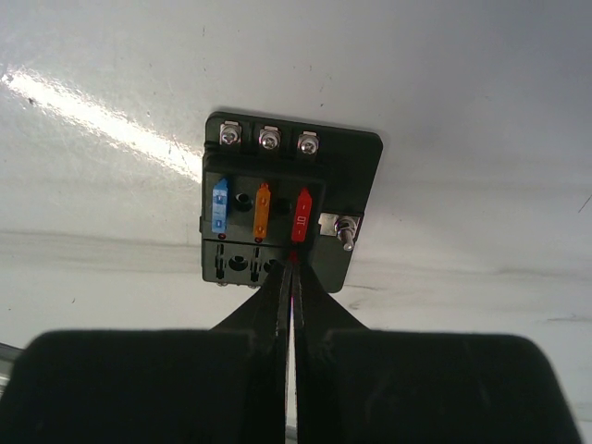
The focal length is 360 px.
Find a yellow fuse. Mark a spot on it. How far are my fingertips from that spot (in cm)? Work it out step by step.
Where the fingertips would meet: pixel (284, 268), depth ≈ 14.9 cm
Yellow fuse: pixel (264, 194), depth ≈ 13.6 cm
Ahead = object depth - fingertip depth = 13.6 - 14.9 = -1.3 cm
Right of the fingertips ≈ -0.7 cm
Down from the fingertips ≈ -2.9 cm
Distance = sqrt(ahead^2 + right^2 + down^2) = sqrt((-1.3)^2 + (-0.7)^2 + (-2.9)^2) = 3.3 cm
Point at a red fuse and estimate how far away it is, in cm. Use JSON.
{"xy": [305, 201], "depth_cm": 13.7}
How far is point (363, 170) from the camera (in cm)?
14.8
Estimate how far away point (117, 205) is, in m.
0.160
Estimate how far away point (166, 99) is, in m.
0.134
